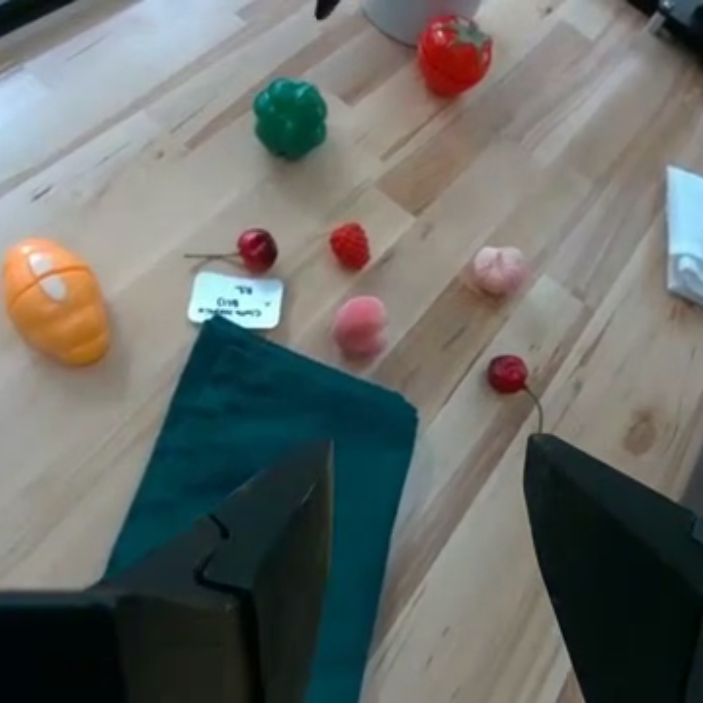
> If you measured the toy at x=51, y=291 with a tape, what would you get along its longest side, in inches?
2.6 inches.
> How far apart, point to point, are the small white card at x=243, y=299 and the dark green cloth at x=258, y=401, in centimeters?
6.7 centimeters.
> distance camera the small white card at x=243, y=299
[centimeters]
36.1 centimeters.
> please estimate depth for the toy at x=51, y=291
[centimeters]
30.3 centimeters.
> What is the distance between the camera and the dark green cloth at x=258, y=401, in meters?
0.325 meters.
